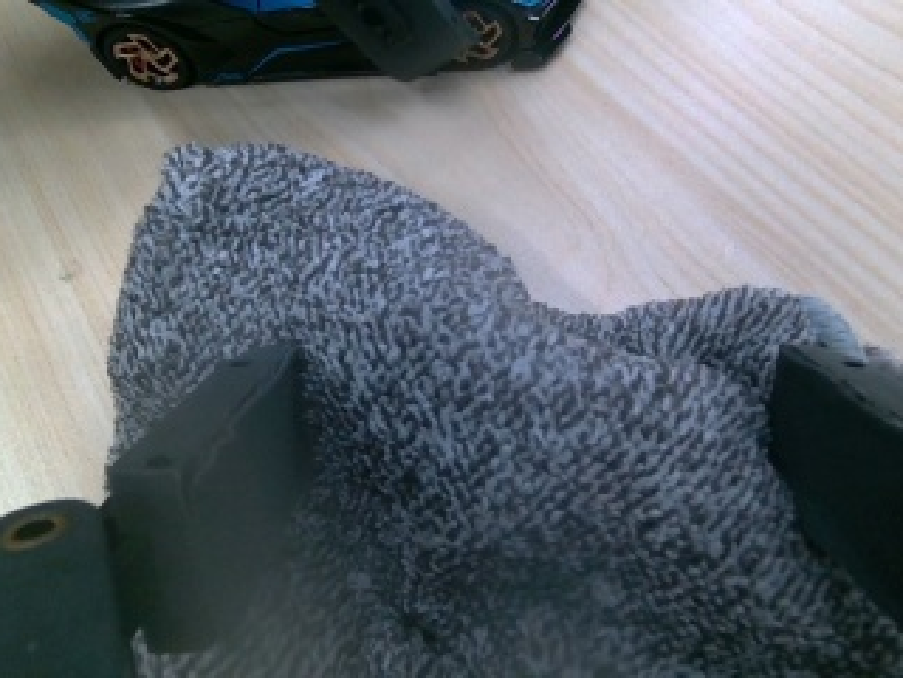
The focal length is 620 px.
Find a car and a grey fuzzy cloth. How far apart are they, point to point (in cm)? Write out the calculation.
Car: pixel (167, 43), depth ≈ 16.3 cm
Grey fuzzy cloth: pixel (543, 529), depth ≈ 8.3 cm
Difference in the image plane ≈ 14.0 cm
Depth difference = 16.3 − 8.3 = 8.0 cm
Distance = √(difference in the image plane² + depth difference²) = √(14.0² + 8.0²) = 16.1 cm
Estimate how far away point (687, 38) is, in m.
0.174
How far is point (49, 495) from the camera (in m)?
0.130
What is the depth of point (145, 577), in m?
0.062
